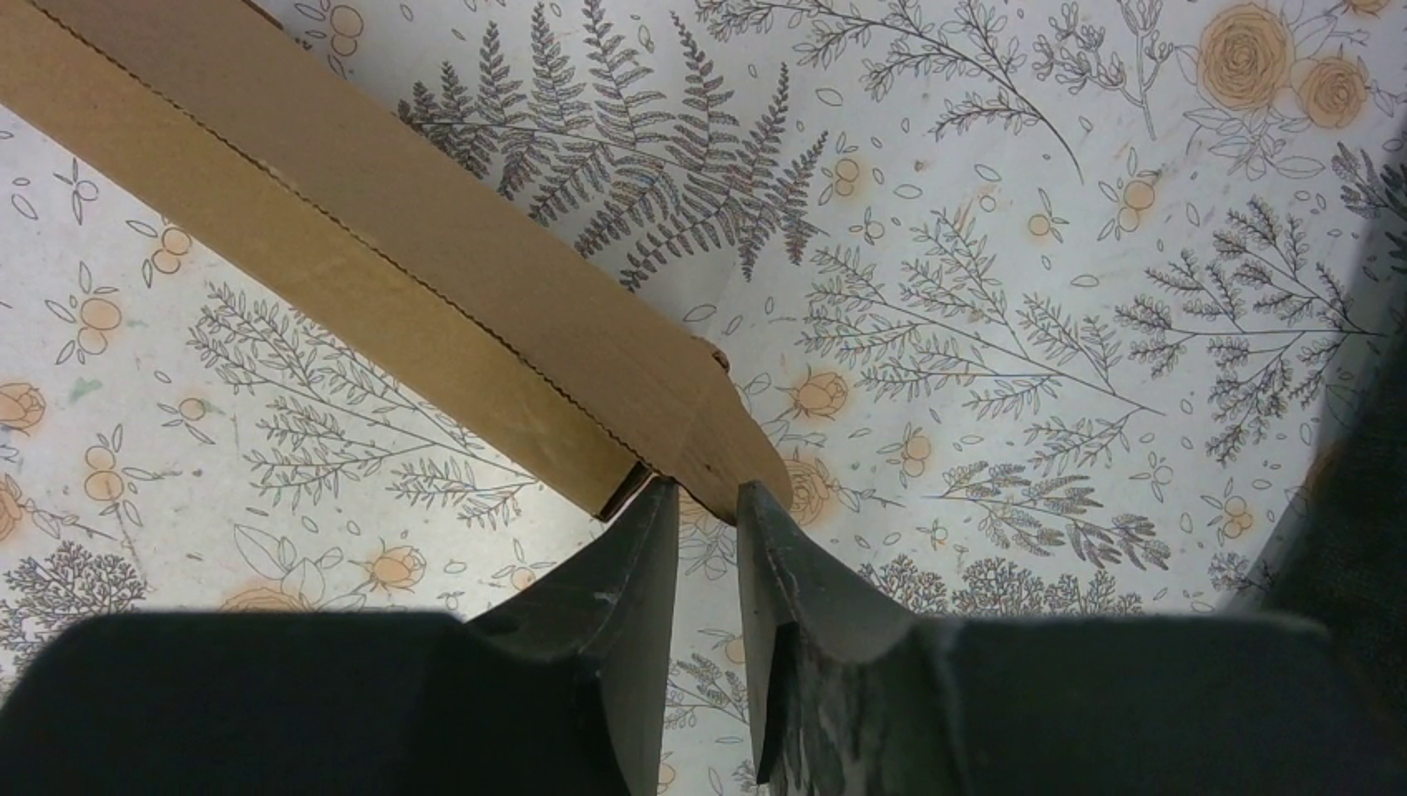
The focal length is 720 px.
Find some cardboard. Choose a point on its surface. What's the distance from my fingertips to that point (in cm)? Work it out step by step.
Where the fingertips would meet: at (706, 494), depth ~ 14.9 cm
Cardboard: at (168, 87), depth ~ 13.7 cm
Forward = object depth - fingertip depth = 13.7 - 14.9 = -1.2 cm
Right of the fingertips ~ -10.4 cm
Down from the fingertips ~ -8.0 cm
Straight-line distance = sqrt(forward**2 + right**2 + down**2) = sqrt((-1.2)**2 + (-10.4)**2 + (-8.0)**2) = 13.2 cm
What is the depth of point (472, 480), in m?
0.267
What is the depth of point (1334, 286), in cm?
29.0
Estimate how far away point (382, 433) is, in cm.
26.1
